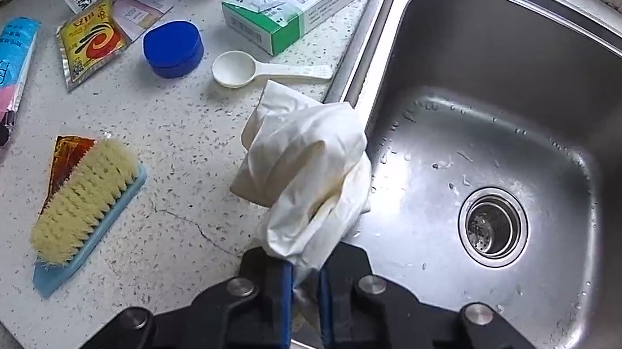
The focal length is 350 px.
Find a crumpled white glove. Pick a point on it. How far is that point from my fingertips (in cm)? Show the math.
Where the fingertips would meet: pixel (302, 226), depth: about 12.9 cm
Crumpled white glove: pixel (309, 169), depth: about 10.0 cm
Forward = object depth - fingertip depth = 10.0 - 12.9 = -2.9 cm
Right of the fingertips: about 0.2 cm
Down from the fingertips: about -2.5 cm
Total distance = sqrt(forward^2 + right^2 + down^2) = sqrt((-2.9)^2 + 0.2^2 + (-2.5)^2) = 3.8 cm
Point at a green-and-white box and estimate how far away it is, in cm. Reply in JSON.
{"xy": [293, 0], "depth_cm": 24.4}
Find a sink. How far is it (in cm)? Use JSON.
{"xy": [554, 61], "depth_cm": 32.6}
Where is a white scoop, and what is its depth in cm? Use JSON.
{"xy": [237, 70], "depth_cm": 23.5}
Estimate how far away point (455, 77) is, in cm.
41.0
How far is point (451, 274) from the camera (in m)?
0.342
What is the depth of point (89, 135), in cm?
21.9
